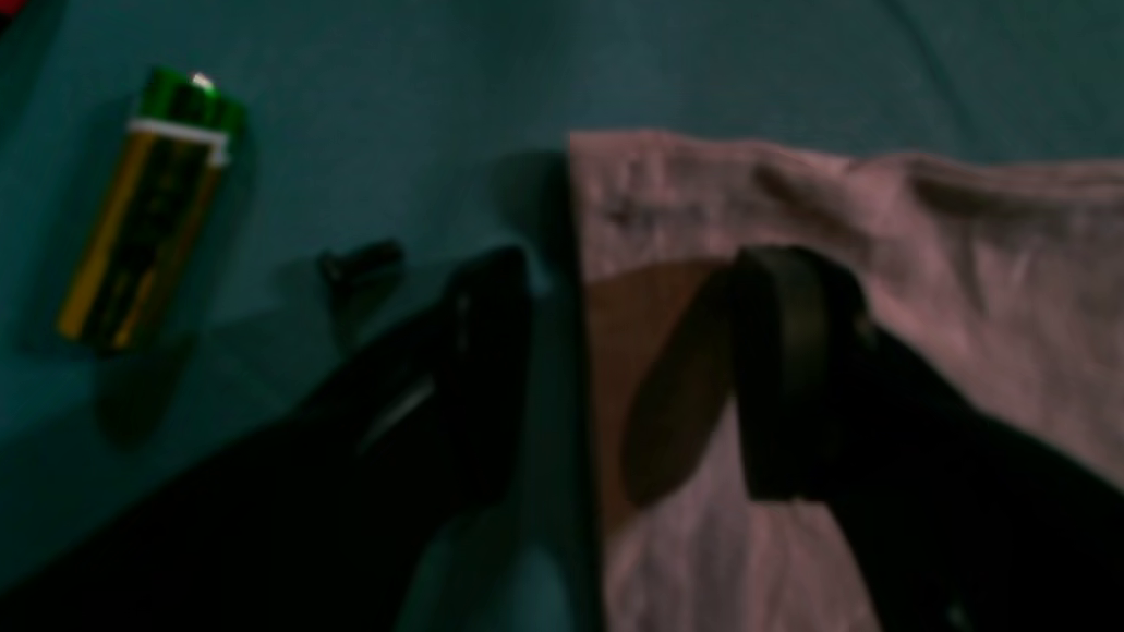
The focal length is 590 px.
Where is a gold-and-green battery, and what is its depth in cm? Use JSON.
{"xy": [150, 211], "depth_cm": 10.4}
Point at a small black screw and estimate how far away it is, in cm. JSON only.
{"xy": [363, 264], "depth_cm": 11.0}
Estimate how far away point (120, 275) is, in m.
0.10
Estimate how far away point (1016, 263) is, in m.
0.12
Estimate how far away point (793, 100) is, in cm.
11.2
